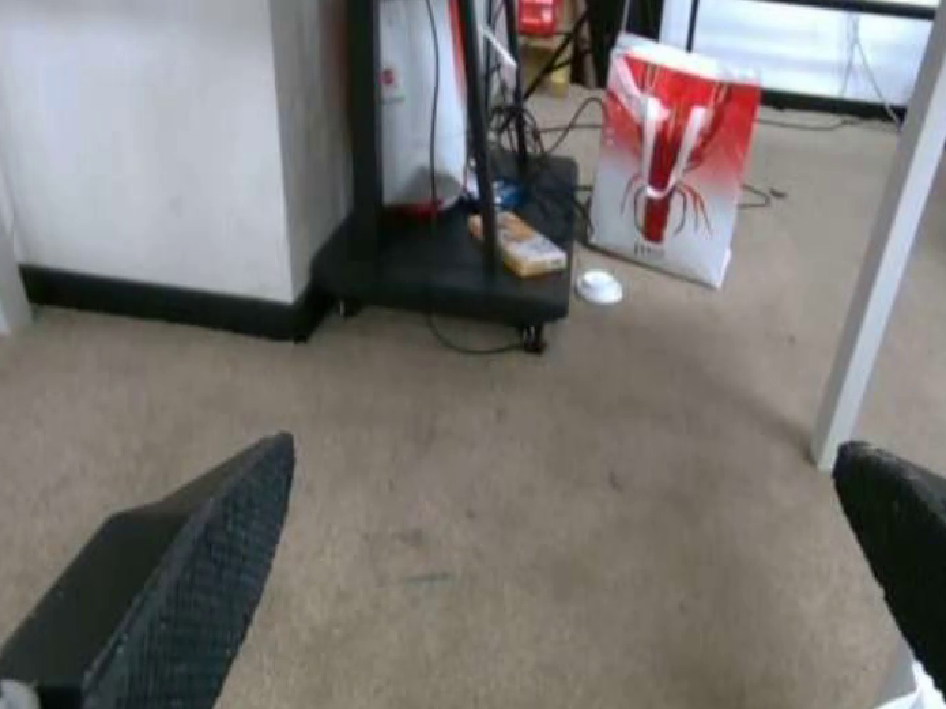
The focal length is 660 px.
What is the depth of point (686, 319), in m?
1.221
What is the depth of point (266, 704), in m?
0.588
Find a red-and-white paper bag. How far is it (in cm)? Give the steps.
Position in the image: (674, 166)
Endpoints: (600, 148), (745, 176)
Apparent span = sqrt((745 - 600)**2 + (176 - 148)**2) = 148 px
Physical span ~ 28.3 cm
Depth = focal length * physical span / apparent span = 660 * 28.3 / 148 = 126.2 cm
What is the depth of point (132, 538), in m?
0.080
